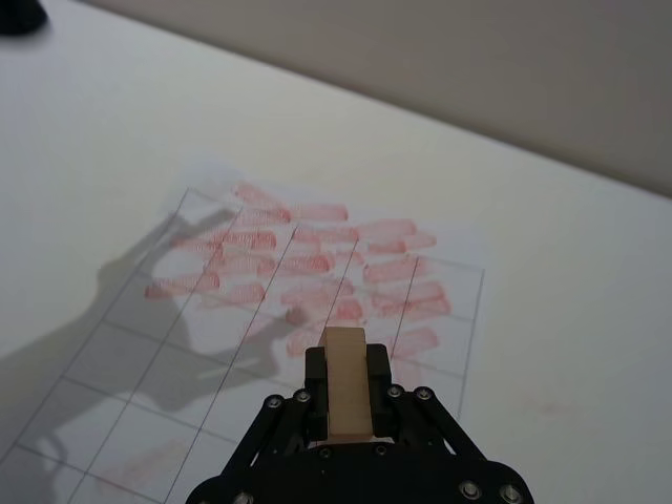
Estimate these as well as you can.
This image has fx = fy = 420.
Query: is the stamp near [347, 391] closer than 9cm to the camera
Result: No
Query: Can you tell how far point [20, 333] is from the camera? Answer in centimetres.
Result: 24.7cm
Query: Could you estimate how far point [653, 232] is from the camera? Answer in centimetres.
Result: 27.2cm
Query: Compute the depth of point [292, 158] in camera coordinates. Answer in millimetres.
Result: 309mm
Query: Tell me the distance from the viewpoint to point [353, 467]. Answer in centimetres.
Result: 10.4cm
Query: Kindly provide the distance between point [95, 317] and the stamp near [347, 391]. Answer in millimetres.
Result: 181mm
